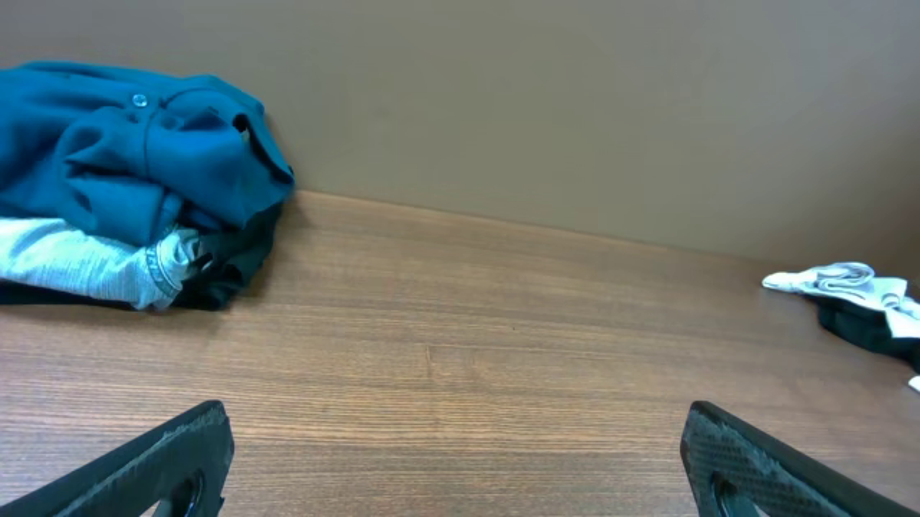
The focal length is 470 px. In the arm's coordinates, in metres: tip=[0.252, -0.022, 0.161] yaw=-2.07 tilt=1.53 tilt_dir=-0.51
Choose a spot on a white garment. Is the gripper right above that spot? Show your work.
White garment: pixel (59, 259)
Where the gripper would land: below the image
Error right in the image ~ -0.241 m
Error up in the image ~ 0.198 m
Image right, in the arm's axes = (cos(yaw), sin(yaw)) = (cos(-2.07), sin(-2.07)) = (-0.479, -0.878)
Image up, in the arm's axes = (-sin(yaw), cos(yaw)) = (0.878, -0.479)
Move = error right * image right + error up * image up = -0.241 * (-0.479, -0.878) + 0.198 * (0.878, -0.479) = (0.289, 0.117) m
Goal = tip + move = (0.252, -0.022) + (0.289, 0.117) = (0.541, 0.095) m
Length of the move = sqrt(0.289**2 + 0.117**2) = 0.312 m
Lined up (within 0.02 m)? 0.312 >= 0.02, so no
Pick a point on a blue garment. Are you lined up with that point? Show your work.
Blue garment: pixel (138, 150)
Where the gripper would land: below the image
Error right in the image ~ -0.218 m
Error up in the image ~ 0.254 m
Image right, in the arm's axes = (cos(yaw), sin(yaw)) = (cos(-2.07), sin(-2.07)) = (-0.479, -0.878)
Image up, in the arm's axes = (-sin(yaw), cos(yaw)) = (0.878, -0.479)
Move = error right * image right + error up * image up = -0.218 * (-0.479, -0.878) + 0.254 * (0.878, -0.479) = (0.327, 0.070) m
Goal = tip + move = (0.252, -0.022) + (0.327, 0.070) = (0.579, 0.048) m
Length of the move = sqrt(0.327**2 + 0.070**2) = 0.334 m
Lined up (within 0.02 m)? 0.334 >= 0.02, so no
